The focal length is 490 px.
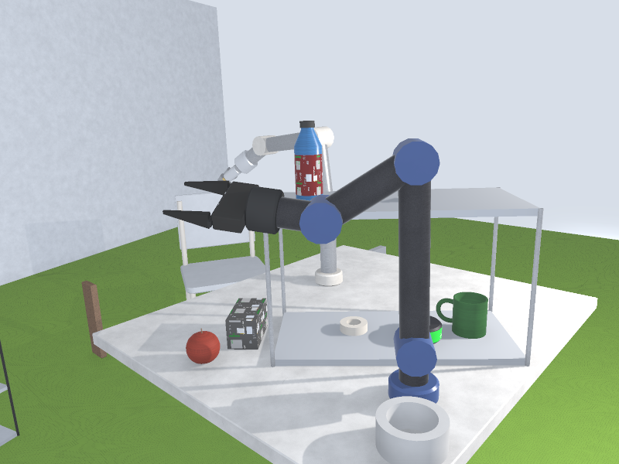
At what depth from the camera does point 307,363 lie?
3.174 ft

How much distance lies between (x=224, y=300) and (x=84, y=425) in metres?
1.238

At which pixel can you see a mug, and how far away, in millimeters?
[466,314], 1018 millimeters

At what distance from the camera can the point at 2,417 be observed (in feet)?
7.094

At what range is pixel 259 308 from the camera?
1.085 meters

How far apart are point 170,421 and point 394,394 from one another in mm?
1559

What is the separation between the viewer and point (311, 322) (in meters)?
1.129

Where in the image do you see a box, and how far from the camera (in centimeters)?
(247, 324), 102.7 centimeters

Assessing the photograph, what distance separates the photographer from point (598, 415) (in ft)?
6.696

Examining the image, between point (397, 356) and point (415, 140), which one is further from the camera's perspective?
point (397, 356)

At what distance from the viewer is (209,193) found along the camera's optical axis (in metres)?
2.671

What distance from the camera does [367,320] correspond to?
44.57 inches

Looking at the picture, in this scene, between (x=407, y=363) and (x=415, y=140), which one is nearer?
(x=415, y=140)

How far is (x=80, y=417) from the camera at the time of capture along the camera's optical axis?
7.035 feet

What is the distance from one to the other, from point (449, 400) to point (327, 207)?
0.404m

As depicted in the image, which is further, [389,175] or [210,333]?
[210,333]

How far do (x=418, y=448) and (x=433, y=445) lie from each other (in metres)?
0.022

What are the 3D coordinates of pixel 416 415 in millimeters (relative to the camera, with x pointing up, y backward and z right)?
(-286, -761, 167)

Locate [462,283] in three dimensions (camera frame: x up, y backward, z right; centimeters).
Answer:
(-14.6, -138.4, 43.3)

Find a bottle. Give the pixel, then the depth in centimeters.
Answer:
[308,162], 96.2 centimeters
